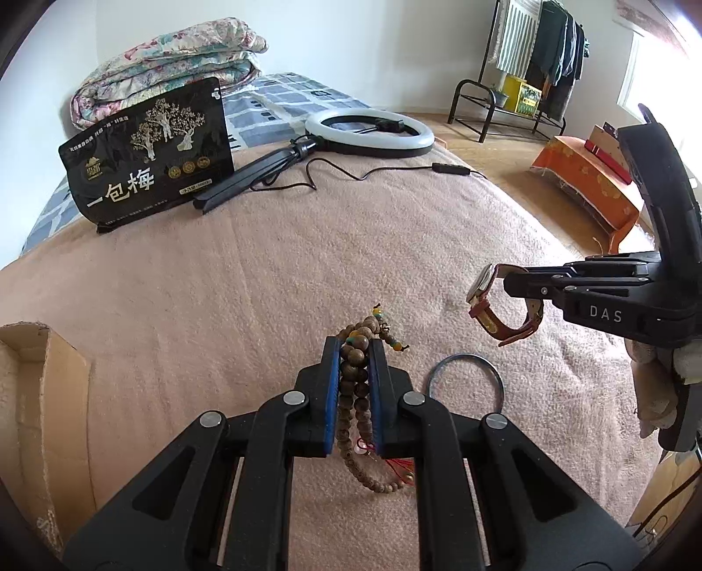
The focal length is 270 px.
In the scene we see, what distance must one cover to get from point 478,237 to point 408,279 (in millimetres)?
123

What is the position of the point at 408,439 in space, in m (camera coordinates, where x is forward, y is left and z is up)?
(0.062, -0.015, -0.044)

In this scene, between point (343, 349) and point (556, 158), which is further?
point (556, 158)

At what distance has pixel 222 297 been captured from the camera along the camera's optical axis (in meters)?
0.222

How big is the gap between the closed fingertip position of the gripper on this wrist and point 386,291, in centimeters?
11.8

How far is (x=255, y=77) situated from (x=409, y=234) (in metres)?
0.925

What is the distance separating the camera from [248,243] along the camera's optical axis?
0.881 ft

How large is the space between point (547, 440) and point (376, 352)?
0.202m

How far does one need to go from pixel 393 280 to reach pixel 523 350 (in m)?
0.145

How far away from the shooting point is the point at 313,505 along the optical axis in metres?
0.127

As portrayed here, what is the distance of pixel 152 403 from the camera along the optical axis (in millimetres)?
152

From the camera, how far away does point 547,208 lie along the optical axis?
105.6 centimetres

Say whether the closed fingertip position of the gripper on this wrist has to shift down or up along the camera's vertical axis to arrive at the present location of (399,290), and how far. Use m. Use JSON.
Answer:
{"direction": "up", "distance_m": 0.023}

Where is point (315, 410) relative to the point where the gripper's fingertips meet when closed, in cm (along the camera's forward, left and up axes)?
(-5.9, 1.0, -0.4)

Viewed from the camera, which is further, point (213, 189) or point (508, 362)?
point (213, 189)

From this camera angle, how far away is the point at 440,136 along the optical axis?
1.432 meters

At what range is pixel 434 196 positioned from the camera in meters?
0.356

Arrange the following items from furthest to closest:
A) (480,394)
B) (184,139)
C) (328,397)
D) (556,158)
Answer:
(556,158) > (184,139) > (480,394) > (328,397)

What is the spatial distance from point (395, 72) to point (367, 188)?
5.396 feet

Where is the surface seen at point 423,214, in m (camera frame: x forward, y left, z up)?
(0.323, -0.089, 0.077)

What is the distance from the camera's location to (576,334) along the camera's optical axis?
226 millimetres

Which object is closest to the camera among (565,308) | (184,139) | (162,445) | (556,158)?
(565,308)

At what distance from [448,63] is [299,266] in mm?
2107

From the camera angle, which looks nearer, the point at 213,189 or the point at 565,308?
the point at 565,308

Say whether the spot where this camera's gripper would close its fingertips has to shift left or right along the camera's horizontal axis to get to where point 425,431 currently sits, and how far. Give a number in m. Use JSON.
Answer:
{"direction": "right", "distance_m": 0.019}

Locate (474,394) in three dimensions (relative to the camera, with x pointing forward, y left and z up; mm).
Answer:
(185, -97, -93)

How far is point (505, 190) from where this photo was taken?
1.086m
